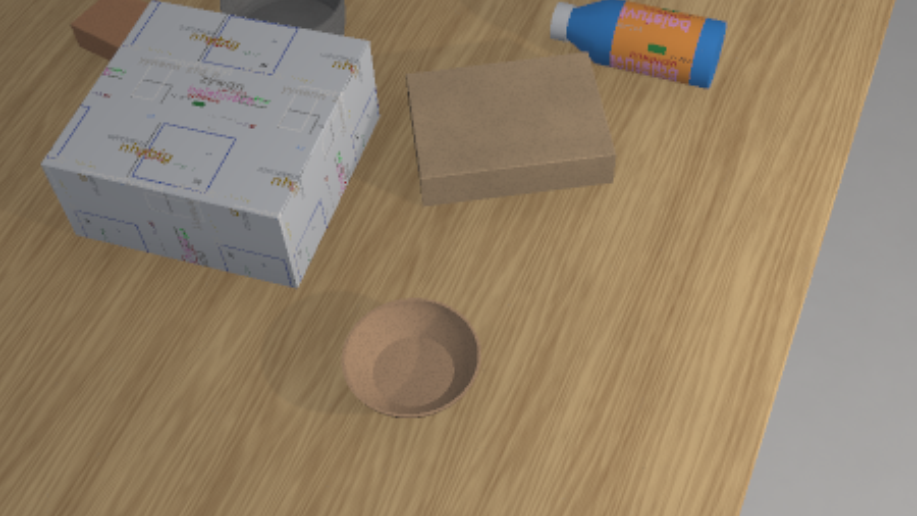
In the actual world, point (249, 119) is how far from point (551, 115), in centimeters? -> 22.6 cm
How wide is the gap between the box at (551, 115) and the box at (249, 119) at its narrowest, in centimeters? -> 2.4 cm
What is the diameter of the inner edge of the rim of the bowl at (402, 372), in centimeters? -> 8.9 cm
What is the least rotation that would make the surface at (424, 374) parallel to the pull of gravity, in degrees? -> 90 degrees
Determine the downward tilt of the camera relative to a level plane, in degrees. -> 53 degrees
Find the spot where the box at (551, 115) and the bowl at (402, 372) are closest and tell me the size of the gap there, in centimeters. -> 10.2 cm
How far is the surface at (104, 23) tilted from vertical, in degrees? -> 90 degrees
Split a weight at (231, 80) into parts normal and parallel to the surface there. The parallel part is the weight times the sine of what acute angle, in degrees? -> 0 degrees
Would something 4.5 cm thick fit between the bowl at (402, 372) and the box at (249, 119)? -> Yes
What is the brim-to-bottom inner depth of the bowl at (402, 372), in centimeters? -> 2.0 cm
